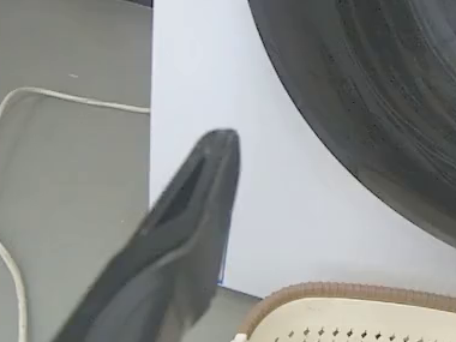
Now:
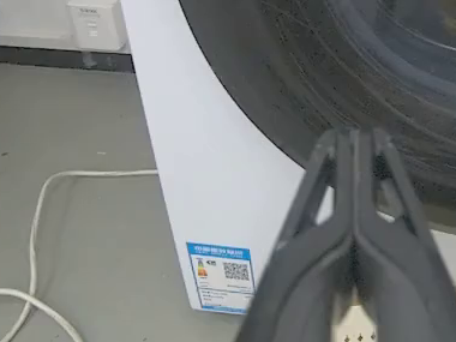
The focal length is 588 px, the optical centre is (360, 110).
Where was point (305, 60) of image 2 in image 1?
[359, 17]
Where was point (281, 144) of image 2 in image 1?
[302, 106]
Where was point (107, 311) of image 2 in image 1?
[53, 248]
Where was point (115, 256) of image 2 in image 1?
[72, 189]
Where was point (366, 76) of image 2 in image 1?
[420, 50]
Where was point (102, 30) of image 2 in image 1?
out of view
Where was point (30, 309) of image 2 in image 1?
out of view
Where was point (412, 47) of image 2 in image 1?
out of view
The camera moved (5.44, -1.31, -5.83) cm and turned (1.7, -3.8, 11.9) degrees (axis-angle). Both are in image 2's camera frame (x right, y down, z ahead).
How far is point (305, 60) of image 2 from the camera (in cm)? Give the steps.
Match in image 1: (359, 17)
Lens distortion: small
Corrected for the turn = (359, 17) rotated by (-1.7, 3.8, -11.9) degrees = (380, 33)
Parallax in x = 380 - 305 = 75 px
Pixels from centre = 380 - 360 = 20 px
Depth = (focal length * move right - pixels from centre * move ahead) / parallax = (588 * 5.44 - 20 * (-5.83)) / 75 = (3198.72 - (-116.6)) / 75 = 3315.32 / 75 = 44.2 cm
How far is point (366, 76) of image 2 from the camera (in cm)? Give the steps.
Match in image 1: (420, 50)
Lens distortion: small
Corrected for the turn = (420, 50) rotated by (-1.7, 3.8, -11.9) degrees = (447, 52)
Parallax in x = 447 - 366 = 81 px
Pixels from centre = 447 - 360 = 87 px
Depth = (focal length * move right - pixels from centre * move ahead) / parallax = (588 * 5.44 - 87 * (-5.83)) / 81 = (3198.72 - (-507.21)) / 81 = 3705.93 / 81 = 45.8 cm
